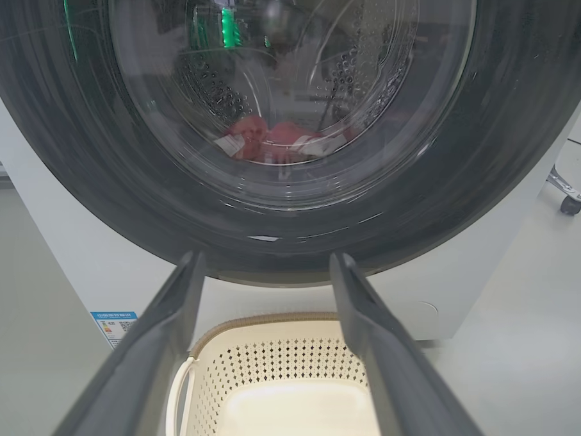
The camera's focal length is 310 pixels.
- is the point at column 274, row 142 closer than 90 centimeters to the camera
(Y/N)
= Y
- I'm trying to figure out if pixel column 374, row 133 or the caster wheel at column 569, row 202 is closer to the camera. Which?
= pixel column 374, row 133
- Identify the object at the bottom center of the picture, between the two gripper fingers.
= It is a cream-colored plastic basket with small holes in its sides.
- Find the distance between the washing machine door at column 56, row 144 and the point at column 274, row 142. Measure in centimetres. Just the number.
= 22.8
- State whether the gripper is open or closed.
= The gripper is open.
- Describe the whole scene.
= A white front-loading washing machine with a round, dark-rimmed glass door fills most of the view, and some reddish and white fabric is visible through the glass. A cream perforated basket sits in front of it, with two gray gripper fingers reaching in from the bottom of the picture. The floor around the machine is light gray, and part of a wheeled base shows at the right edge.
